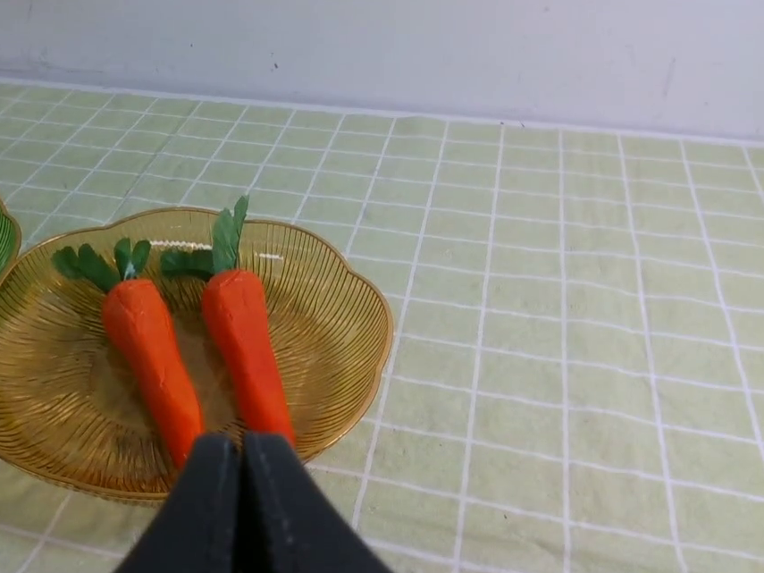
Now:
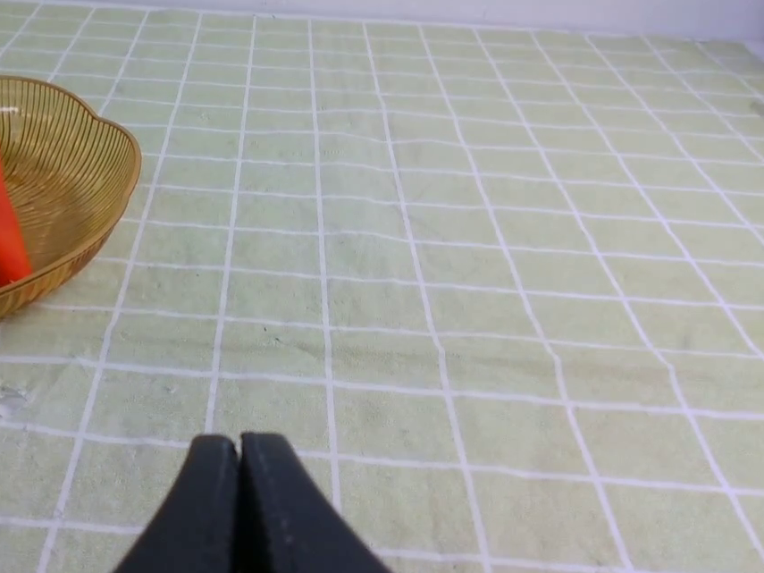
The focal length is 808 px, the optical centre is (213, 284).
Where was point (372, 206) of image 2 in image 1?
[619, 377]
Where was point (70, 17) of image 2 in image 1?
[321, 125]
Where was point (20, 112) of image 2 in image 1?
[281, 258]
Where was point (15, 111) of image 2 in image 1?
[277, 258]
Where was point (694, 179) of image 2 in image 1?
out of view
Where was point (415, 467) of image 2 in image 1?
out of view
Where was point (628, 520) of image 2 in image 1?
out of view
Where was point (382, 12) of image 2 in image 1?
[640, 123]
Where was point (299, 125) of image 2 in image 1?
[546, 269]
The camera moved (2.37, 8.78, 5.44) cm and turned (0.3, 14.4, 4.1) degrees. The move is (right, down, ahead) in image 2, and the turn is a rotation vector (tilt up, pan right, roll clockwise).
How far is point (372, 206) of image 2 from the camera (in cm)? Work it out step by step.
In image 1: (619, 377)
Lens distortion: small
With the camera's turn undone = (619, 377) rotated by (-0.3, -14.4, -4.1) degrees = (394, 353)
Shift in y = 353 − 206 = 147 px
Pixels from centre = 353 − 284 = 69 px
Depth = (focal length × move down − pixels from centre × move ahead) ÷ shift = (808 × 8.78 − 69 × 5.44) ÷ 147 = (7094.24 − 375.36) ÷ 147 = 6718.88 ÷ 147 = 45.7 cm
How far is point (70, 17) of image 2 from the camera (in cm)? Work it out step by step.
In image 1: (321, 125)
Lens distortion: small
With the camera's turn undone = (321, 125) rotated by (-0.3, -14.4, -4.1) degrees = (105, 129)
Shift in y = 129 − 17 = 112 px
Pixels from centre = 129 − 284 = -155 px
Depth = (focal length × move down − pixels from centre × move ahead) ÷ shift = (808 × 8.78 − (-155) × 5.44) ÷ 112 = (7094.24 − (-843.2)) ÷ 112 = 7937.44 ÷ 112 = 70.9 cm
